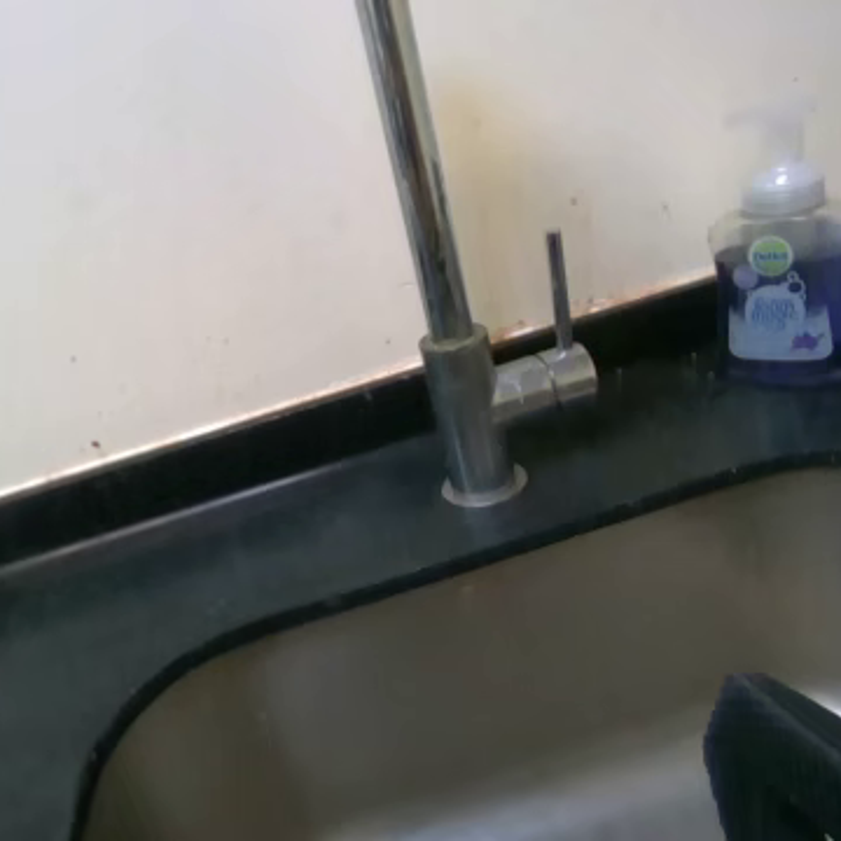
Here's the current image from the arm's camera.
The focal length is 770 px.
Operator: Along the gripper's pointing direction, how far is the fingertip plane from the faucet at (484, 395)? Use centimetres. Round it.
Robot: Looks like 30 cm.
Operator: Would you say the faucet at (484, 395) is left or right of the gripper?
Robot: Confirmed: right.
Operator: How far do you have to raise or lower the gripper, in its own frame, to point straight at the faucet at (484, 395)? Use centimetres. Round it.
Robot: Shift 10 cm down.
